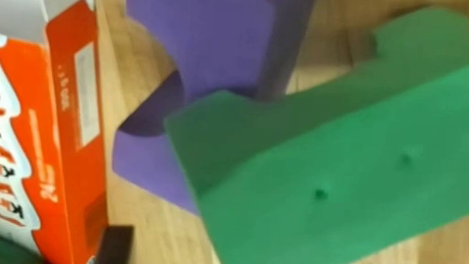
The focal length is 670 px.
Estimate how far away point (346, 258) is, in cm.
14.8
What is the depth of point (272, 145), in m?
0.132
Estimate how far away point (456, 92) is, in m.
0.135
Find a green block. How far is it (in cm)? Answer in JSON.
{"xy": [329, 171], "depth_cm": 13.7}
